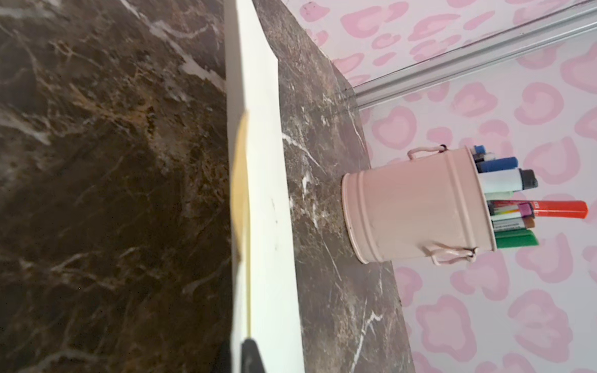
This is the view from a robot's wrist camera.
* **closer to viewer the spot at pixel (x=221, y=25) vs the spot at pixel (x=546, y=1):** The spot at pixel (x=221, y=25).
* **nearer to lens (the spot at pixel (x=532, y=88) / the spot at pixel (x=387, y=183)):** The spot at pixel (x=387, y=183).
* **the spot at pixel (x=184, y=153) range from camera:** 143 mm.
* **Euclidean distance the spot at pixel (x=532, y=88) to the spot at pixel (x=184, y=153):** 593 mm.
